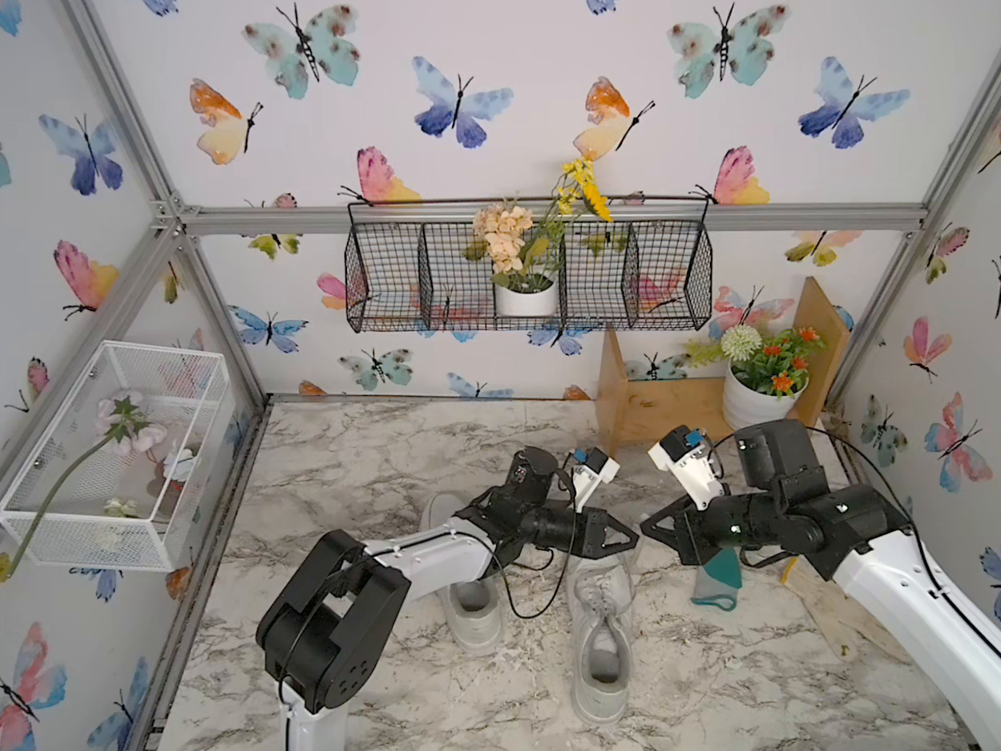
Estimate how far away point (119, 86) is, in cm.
80.3
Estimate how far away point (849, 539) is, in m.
0.512
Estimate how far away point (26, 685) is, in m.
0.699
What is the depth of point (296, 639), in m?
0.511
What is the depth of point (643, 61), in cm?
81.4
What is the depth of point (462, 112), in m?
0.863
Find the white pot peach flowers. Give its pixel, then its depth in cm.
(519, 246), 84.0 cm
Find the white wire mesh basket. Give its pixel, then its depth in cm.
(131, 468), 75.3 cm
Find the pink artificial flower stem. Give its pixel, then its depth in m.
(130, 428), 0.757 m
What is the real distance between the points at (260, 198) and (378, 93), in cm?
25.9
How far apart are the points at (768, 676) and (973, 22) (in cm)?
90.7
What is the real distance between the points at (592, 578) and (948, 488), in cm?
57.6
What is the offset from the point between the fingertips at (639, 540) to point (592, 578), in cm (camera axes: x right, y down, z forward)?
-5.7, 6.5, 6.2
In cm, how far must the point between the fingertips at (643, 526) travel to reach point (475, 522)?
21.2
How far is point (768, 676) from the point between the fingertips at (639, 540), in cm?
28.5
